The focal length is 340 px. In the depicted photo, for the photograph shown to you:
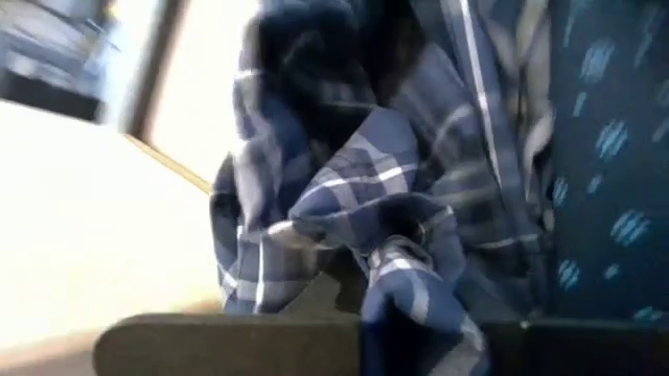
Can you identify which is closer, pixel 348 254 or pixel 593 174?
pixel 348 254

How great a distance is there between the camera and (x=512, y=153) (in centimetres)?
12.1

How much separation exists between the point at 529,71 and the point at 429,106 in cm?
3.8

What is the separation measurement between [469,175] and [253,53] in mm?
87

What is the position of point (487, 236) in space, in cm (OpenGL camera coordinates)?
(5.4, -1.6, -12.1)

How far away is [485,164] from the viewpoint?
0.12 metres

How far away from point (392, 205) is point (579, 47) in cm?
8.5

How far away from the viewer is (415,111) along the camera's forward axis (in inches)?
5.28

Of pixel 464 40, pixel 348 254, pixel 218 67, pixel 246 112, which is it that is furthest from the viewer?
pixel 218 67

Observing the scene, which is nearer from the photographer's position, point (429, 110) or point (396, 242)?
point (396, 242)

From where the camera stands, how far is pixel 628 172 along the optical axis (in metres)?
0.10

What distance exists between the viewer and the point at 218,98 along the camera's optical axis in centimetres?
31.8

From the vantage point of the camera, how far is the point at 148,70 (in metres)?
0.37

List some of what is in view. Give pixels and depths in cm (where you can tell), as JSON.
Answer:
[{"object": "plaid shirt", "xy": [406, 274]}, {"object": "navy dotted fabric", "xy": [605, 157], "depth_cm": 10.7}]

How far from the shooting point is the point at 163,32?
371mm

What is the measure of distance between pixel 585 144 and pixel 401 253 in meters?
0.08

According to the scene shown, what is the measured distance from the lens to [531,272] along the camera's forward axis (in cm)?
11.8

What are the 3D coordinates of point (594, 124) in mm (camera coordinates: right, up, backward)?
(84, 22, -109)
